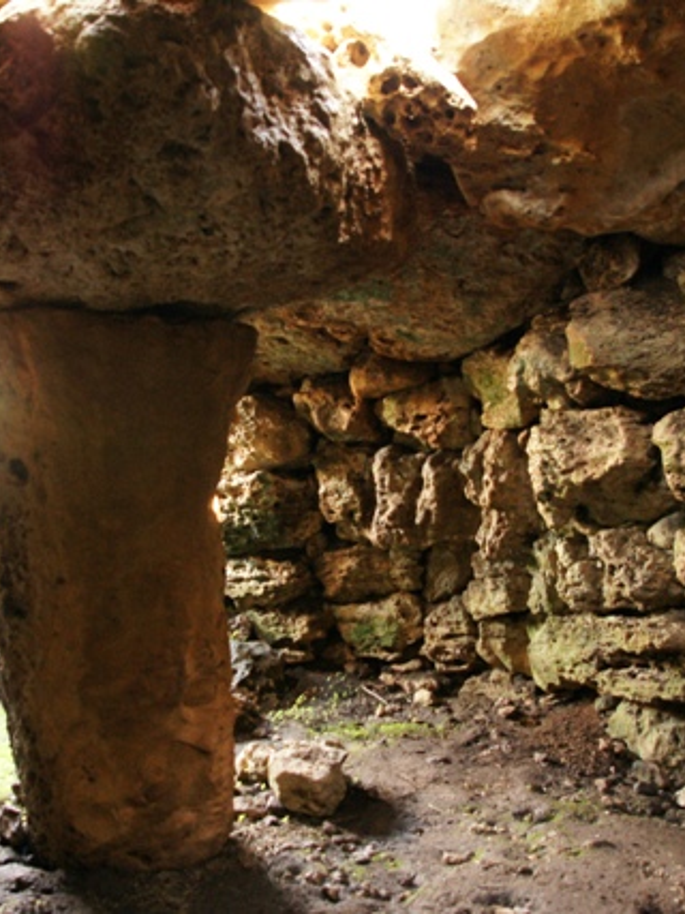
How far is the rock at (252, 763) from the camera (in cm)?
302.0
